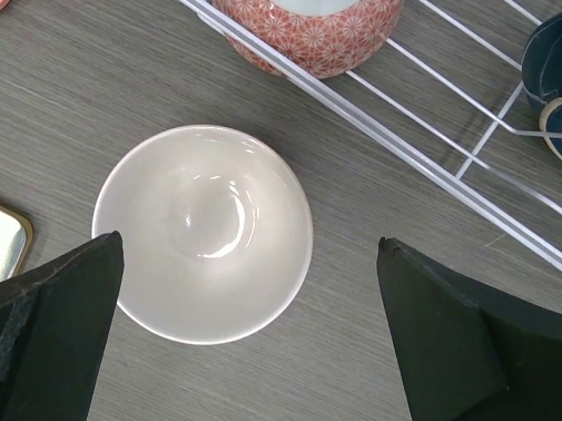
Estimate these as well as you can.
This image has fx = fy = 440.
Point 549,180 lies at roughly 12 in from the camera.
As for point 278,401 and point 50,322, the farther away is point 278,401.
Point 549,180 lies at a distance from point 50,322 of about 12 in.
